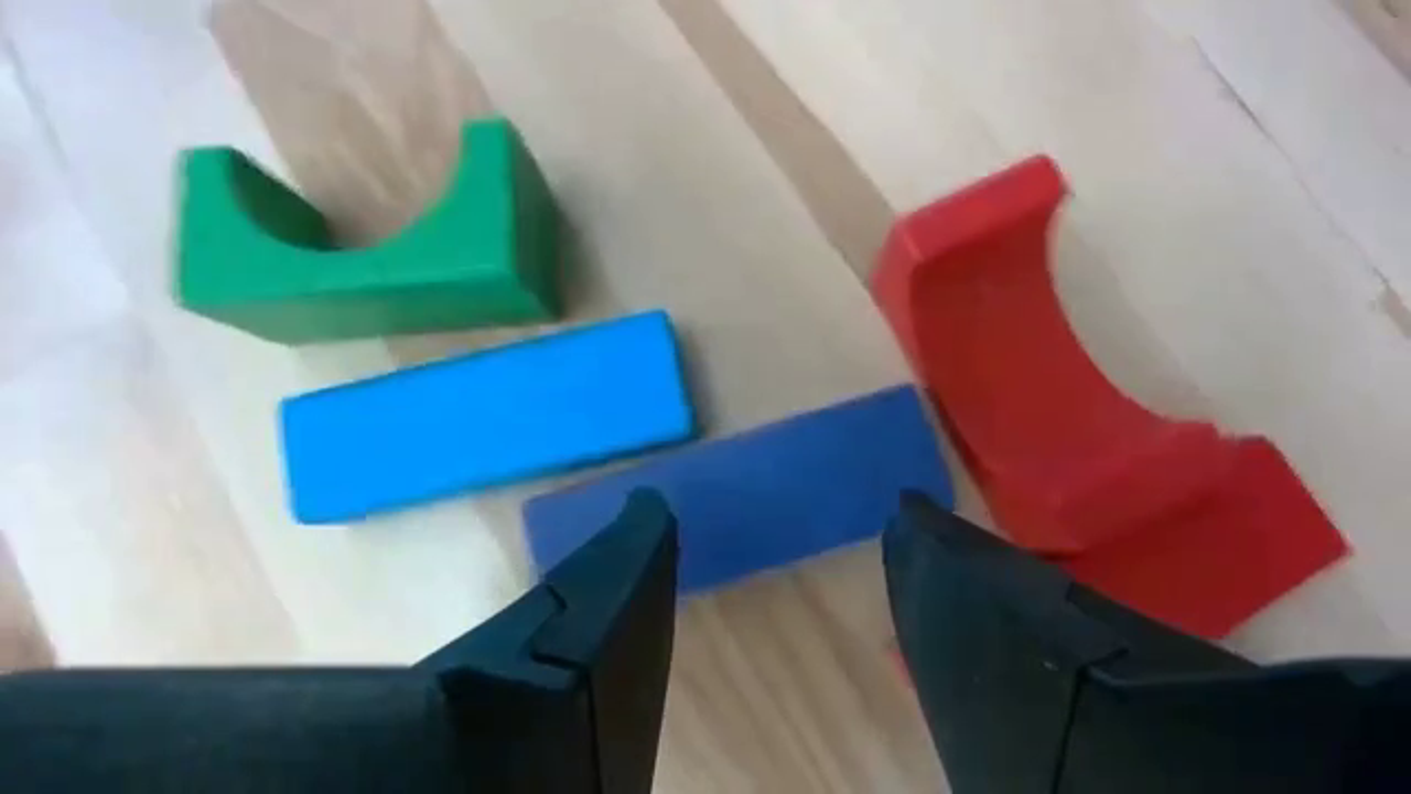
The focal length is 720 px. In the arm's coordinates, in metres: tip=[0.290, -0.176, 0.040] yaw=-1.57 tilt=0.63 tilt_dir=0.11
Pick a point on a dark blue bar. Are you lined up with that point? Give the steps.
Dark blue bar: pixel (739, 501)
Spot straight below the gripper: (778, 538)
Offset right in the picture ≈ -0.006 m
Offset up in the picture ≈ 0.007 m
Picture right, in the arm's axes = (cos(yaw), sin(yaw)) = (cos(-1.57), sin(-1.57)) = (0.001, -1.000)
Picture up, in the arm's axes = (-sin(yaw), cos(yaw)) = (1.000, 0.001)
Move = offset right * picture right + offset up * picture up = -0.006 * (0.001, -1.000) + 0.007 * (1.000, 0.001) = (0.007, 0.006) m
New position = tip + move = (0.290, -0.176) + (0.007, 0.006) = (0.297, -0.170) m
Distance to move = sqrt(0.007^2 + 0.006^2) = 0.009 m
Lined up (within 0.02 m)? 0.009 < 0.02, so yes
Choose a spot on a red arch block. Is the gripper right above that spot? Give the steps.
Red arch block: pixel (1081, 417)
Spot straight below the gripper: (778, 538)
Offset right in the picture ≈ 0.055 m
Offset up in the picture ≈ 0.021 m
Picture right, in the arm's axes = (cos(yaw), sin(yaw)) = (cos(-1.57), sin(-1.57)) = (0.001, -1.000)
Picture up, in the arm's axes = (-sin(yaw), cos(yaw)) = (1.000, 0.001)
Move = offset right * picture right + offset up * picture up = 0.055 * (0.001, -1.000) + 0.021 * (1.000, 0.001) = (0.021, -0.055) m
New position = tip + move = (0.290, -0.176) + (0.021, -0.055) = (0.311, -0.231) m
Distance to move = sqrt(0.021^2 + (-0.055)^2) = 0.059 m
Lined up (within 0.02 m)? 0.059 >= 0.02, so no
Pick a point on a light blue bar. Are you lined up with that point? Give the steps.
Light blue bar: pixel (483, 413)
Spot straight below the gripper: (778, 538)
Offset right in the picture ≈ -0.053 m
Offset up in the picture ≈ 0.023 m
Picture right, in the arm's axes = (cos(yaw), sin(yaw)) = (cos(-1.57), sin(-1.57)) = (0.001, -1.000)
Picture up, in the arm's axes = (-sin(yaw), cos(yaw)) = (1.000, 0.001)
Move = offset right * picture right + offset up * picture up = -0.053 * (0.001, -1.000) + 0.023 * (1.000, 0.001) = (0.023, 0.053) m
New position = tip + move = (0.290, -0.176) + (0.023, 0.053) = (0.313, -0.123) m
Distance to move = sqrt(0.023^2 + 0.053^2) = 0.058 m
Lined up (within 0.02 m)? 0.058 >= 0.02, so no
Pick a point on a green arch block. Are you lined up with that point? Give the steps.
Green arch block: pixel (375, 287)
Spot straight below the gripper: (778, 538)
Offset right in the picture ≈ -0.067 m
Offset up in the picture ≈ 0.041 m
Picture right, in the arm's axes = (cos(yaw), sin(yaw)) = (cos(-1.57), sin(-1.57)) = (0.001, -1.000)
Picture up, in the arm's axes = (-sin(yaw), cos(yaw)) = (1.000, 0.001)
Move = offset right * picture right + offset up * picture up = -0.067 * (0.001, -1.000) + 0.041 * (1.000, 0.001) = (0.041, 0.067) m
New position = tip + move = (0.290, -0.176) + (0.041, 0.067) = (0.331, -0.109) m
Distance to move = sqrt(0.041^2 + 0.067^2) = 0.079 m
Lined up (within 0.02 m)? 0.079 >= 0.02, so no
